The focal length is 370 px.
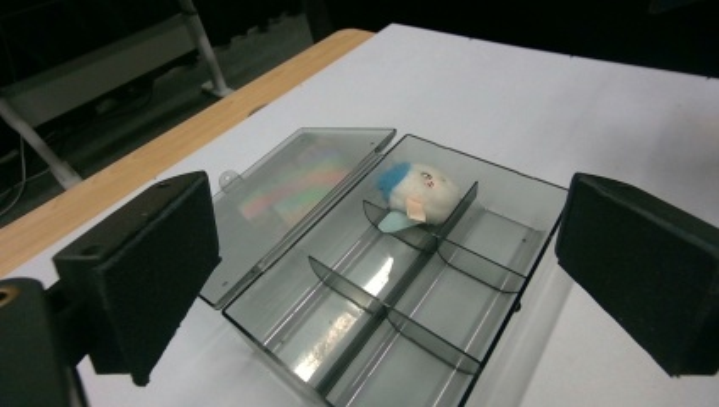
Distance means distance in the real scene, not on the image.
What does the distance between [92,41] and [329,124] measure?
180.3 centimetres

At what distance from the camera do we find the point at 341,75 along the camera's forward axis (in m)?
0.462

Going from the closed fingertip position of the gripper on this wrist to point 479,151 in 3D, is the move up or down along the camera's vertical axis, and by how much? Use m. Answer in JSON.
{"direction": "up", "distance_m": 0.049}

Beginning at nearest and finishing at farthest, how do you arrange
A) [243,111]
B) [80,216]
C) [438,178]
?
[438,178] → [80,216] → [243,111]

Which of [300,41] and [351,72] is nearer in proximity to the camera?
[351,72]

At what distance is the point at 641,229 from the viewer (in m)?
0.068

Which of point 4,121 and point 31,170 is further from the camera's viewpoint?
point 31,170

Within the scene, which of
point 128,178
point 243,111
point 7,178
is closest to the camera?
point 128,178

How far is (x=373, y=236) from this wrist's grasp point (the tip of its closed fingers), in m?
0.166

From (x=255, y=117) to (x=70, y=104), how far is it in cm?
141.8

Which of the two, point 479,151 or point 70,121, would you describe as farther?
point 70,121

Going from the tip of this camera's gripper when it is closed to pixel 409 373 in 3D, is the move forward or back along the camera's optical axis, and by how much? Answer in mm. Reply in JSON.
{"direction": "forward", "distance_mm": 93}

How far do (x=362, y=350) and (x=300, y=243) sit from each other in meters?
0.074

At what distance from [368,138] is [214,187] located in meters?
0.150

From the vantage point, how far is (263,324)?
23.1 centimetres

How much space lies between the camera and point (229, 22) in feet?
6.897

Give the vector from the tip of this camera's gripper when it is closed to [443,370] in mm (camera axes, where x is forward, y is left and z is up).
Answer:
(93, -37, -91)

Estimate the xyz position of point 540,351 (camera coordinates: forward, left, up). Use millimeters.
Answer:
(207, -102, -84)

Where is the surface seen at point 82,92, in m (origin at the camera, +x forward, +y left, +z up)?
(1.398, 1.063, 0.427)

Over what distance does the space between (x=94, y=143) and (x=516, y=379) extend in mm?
1993

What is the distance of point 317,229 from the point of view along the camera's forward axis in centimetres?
24.2

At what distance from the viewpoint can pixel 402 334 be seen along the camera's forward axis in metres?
0.221

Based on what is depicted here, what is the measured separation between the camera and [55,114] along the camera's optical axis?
1.375 meters

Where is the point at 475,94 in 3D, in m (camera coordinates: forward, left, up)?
(0.400, -0.126, 0.119)

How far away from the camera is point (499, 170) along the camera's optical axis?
251 millimetres

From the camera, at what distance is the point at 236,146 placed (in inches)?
15.01

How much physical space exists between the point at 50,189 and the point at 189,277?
1.867m
